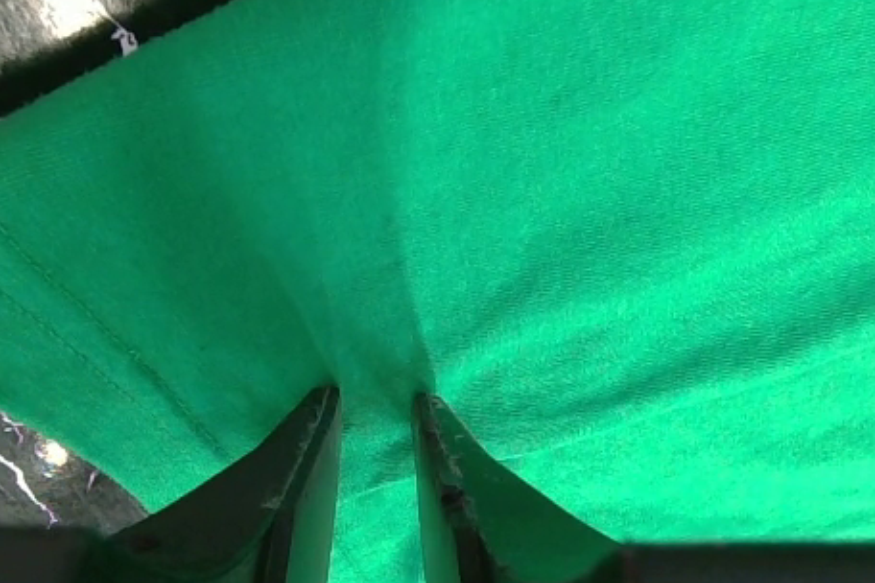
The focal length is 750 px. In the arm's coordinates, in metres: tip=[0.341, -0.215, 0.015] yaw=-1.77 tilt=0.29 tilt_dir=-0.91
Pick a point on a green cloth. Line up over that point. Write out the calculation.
Green cloth: pixel (607, 156)
Going straight down, the gripper lands at: (372, 405)
Offset right in the picture ≈ 0.037 m
Offset up in the picture ≈ 0.052 m
Picture right, in the arm's axes = (cos(yaw), sin(yaw)) = (cos(-1.77), sin(-1.77)) = (-0.198, -0.980)
Picture up, in the arm's axes = (-sin(yaw), cos(yaw)) = (0.980, -0.198)
Move = offset right × picture right + offset up × picture up = 0.037 × (-0.198, -0.980) + 0.052 × (0.980, -0.198) = (0.044, -0.047) m
Target = tip + move = (0.341, -0.215) + (0.044, -0.047) = (0.385, -0.262) m
Length of the move = √(0.044² + (-0.047)²) = 0.064 m
Lined up already (within 0.02 m)? 0.064 ≥ 0.02, so no
